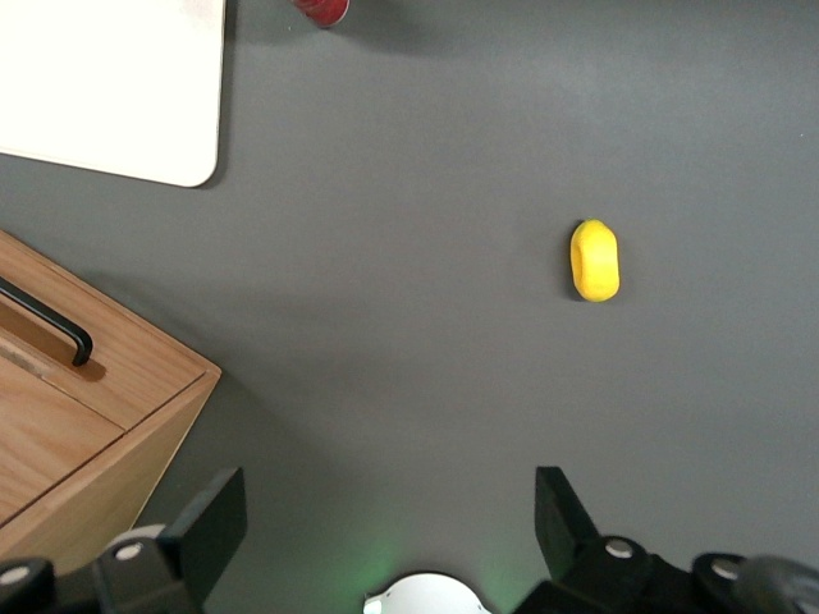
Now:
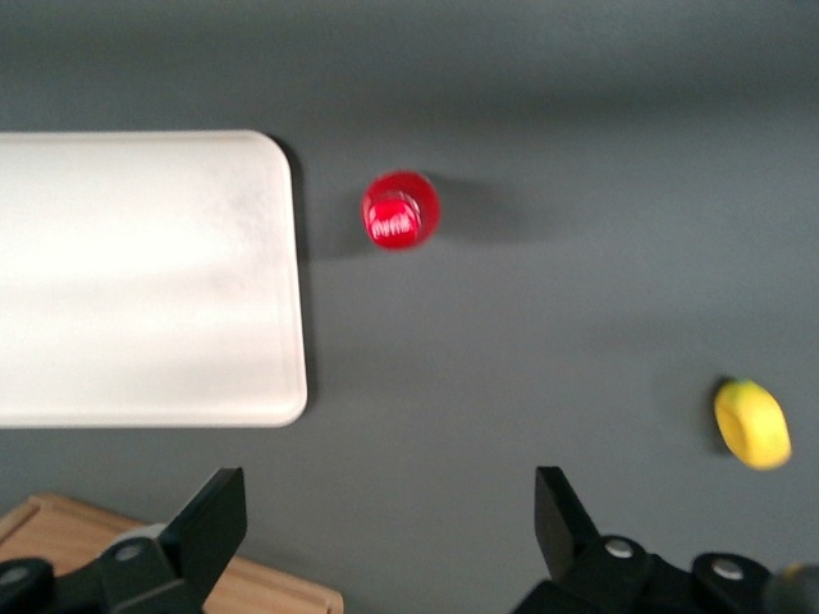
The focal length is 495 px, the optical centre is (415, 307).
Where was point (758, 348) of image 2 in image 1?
[616, 200]
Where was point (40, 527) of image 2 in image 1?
out of view
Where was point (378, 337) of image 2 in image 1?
[283, 121]
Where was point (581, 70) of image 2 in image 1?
out of view
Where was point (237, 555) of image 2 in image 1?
[136, 312]
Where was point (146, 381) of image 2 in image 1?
[83, 127]
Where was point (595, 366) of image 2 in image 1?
[468, 187]
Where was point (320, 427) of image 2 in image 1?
[223, 200]
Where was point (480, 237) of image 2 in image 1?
[382, 43]
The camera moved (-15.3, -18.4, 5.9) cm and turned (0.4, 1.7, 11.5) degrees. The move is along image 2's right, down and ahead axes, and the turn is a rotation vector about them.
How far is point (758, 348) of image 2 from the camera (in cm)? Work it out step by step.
Match in image 1: (616, 200)
Lens distortion: small
Without the rotation = (616, 200) rotated by (-0.4, -1.7, -11.5) degrees = (574, 169)
Parallax in x = 574 - 758 = -184 px
Pixels from centre = 574 - 415 = 159 px
Depth = (focal length * move right - pixels from centre * move ahead) / parallax = (495 * (-15.3) - 159 * 5.9) / (-184) = (-7573.5 - 938.1) / (-184) = -8511.6 / (-184) = 46.3 cm
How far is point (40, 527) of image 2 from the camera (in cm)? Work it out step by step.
Match in image 1: out of view, so can't triangulate
Depth ≈ 46.3 cm
